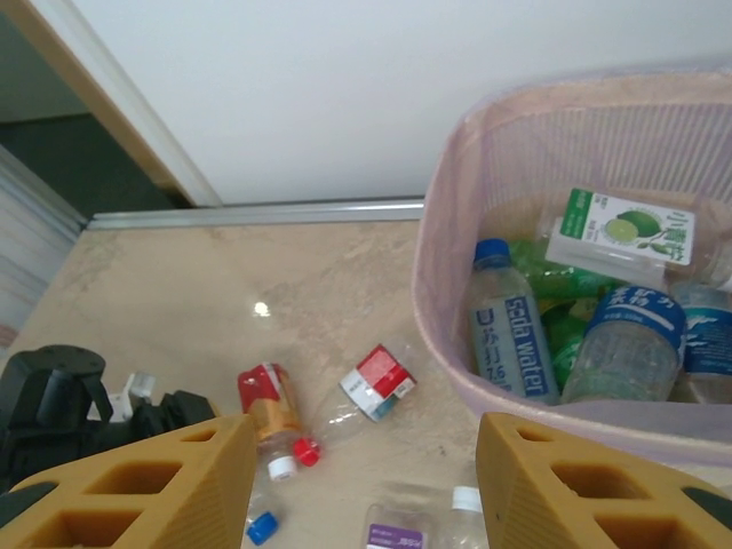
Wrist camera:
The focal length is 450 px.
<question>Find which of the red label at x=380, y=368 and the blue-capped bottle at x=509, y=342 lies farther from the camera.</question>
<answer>the red label</answer>
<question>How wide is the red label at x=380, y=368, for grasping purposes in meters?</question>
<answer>0.046 meters</answer>
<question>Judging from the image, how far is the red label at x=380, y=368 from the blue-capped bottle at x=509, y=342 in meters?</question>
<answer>0.189 meters</answer>
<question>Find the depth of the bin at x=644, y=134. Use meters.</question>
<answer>0.335 meters</answer>
